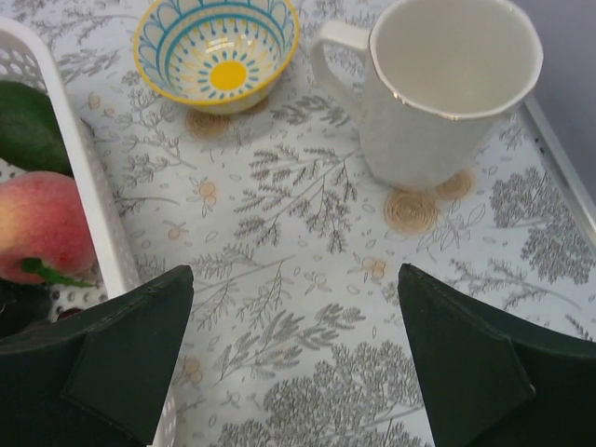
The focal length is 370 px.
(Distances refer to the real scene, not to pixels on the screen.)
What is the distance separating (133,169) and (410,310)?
0.252m

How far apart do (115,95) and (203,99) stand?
0.286 ft

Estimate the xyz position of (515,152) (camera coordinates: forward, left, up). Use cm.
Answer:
(28.3, -17.0, 5.9)

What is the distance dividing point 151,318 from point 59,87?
0.186m

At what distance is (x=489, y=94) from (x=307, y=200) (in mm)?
137

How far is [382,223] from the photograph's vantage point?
0.271 meters

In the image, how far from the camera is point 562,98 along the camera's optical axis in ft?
0.980

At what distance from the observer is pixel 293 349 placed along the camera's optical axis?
0.247m

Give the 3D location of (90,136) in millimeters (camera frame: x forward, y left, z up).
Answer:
(305, 175, 77)

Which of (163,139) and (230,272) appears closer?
(230,272)

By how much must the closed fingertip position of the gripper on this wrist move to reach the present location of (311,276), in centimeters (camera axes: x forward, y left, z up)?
(11.3, -1.1, -1.6)

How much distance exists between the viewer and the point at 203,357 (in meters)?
0.249

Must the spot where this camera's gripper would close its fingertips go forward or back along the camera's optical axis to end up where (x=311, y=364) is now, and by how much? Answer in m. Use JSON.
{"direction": "forward", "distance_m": 0.094}

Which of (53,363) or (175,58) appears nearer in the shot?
(53,363)

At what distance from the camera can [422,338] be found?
0.396 feet

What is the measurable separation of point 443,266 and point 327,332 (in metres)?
0.095

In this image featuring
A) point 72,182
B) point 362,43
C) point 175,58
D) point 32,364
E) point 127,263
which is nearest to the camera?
point 32,364

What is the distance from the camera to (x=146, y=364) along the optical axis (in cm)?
10.5

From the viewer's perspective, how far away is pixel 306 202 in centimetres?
28.0

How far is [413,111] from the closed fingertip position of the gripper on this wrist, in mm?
97

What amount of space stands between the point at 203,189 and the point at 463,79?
0.645ft

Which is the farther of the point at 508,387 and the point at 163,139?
the point at 163,139

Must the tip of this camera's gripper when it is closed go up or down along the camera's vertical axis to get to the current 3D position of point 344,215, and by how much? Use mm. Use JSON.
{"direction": "up", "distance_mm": 28}

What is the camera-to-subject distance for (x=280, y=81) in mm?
316

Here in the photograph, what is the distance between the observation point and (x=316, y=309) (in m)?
0.254

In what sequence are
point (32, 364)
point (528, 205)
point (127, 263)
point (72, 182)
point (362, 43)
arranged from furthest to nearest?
point (528, 205) > point (72, 182) > point (127, 263) > point (362, 43) > point (32, 364)

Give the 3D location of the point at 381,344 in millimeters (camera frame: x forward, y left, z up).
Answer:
(245, -56, -78)
